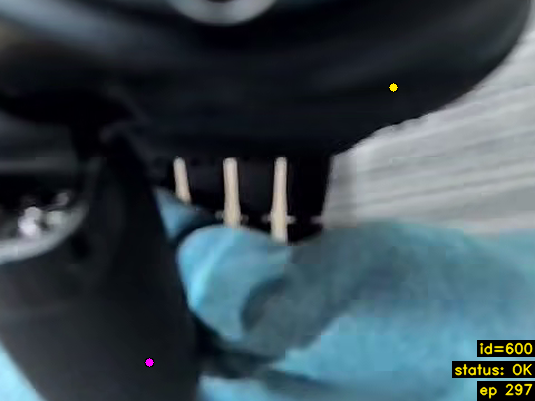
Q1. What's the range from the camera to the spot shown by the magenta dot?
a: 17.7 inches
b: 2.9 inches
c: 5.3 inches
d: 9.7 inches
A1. b

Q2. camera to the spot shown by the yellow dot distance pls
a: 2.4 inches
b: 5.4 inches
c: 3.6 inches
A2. a

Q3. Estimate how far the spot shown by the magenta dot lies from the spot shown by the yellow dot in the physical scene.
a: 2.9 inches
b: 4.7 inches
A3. a

